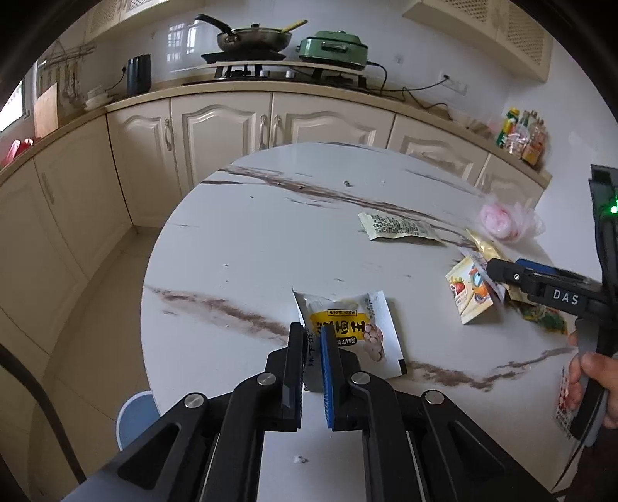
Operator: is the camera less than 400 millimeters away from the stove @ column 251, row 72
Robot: Nope
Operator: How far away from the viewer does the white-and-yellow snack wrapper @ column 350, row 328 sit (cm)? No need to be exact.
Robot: 14
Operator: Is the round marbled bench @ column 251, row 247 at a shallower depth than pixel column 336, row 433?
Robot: Nope
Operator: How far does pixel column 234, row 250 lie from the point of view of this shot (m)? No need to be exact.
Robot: 0.18
